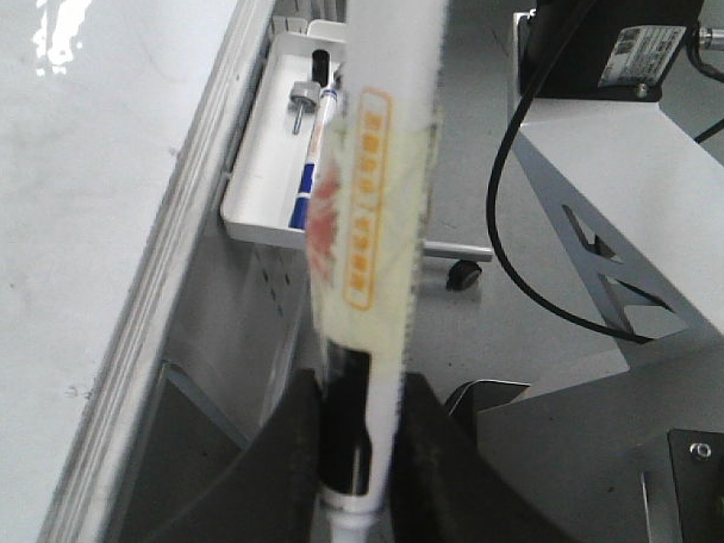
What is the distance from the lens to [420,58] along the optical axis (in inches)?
3.22

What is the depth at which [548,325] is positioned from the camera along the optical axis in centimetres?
115.7

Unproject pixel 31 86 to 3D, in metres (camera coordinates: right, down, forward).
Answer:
(-0.129, -0.072, 0.229)

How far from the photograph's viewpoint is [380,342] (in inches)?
3.89

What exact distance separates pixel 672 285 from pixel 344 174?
1.309ft

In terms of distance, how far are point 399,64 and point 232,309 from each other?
1.425 feet

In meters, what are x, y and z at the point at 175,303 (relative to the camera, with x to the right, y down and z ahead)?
(-0.079, 0.013, 0.249)

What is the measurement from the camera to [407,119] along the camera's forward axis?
8.5 cm

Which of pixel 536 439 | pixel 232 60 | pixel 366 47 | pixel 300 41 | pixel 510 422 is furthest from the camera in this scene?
pixel 510 422

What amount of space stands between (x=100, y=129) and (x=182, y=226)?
52 millimetres

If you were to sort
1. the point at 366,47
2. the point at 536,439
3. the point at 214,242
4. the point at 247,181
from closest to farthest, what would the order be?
1. the point at 366,47
2. the point at 214,242
3. the point at 247,181
4. the point at 536,439

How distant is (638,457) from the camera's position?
0.501m

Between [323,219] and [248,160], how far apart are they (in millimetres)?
404

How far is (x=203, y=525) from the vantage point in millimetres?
65

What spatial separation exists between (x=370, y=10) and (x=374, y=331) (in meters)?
0.050

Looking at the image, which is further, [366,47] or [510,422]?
[510,422]

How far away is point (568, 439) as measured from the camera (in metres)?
0.616

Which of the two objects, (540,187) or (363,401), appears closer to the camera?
(363,401)

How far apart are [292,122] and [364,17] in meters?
0.439

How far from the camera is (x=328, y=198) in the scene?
0.094 metres

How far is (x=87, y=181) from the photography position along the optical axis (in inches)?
9.32

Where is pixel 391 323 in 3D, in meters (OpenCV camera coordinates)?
(0.005, 0.009, 0.098)

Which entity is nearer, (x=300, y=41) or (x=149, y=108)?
(x=149, y=108)
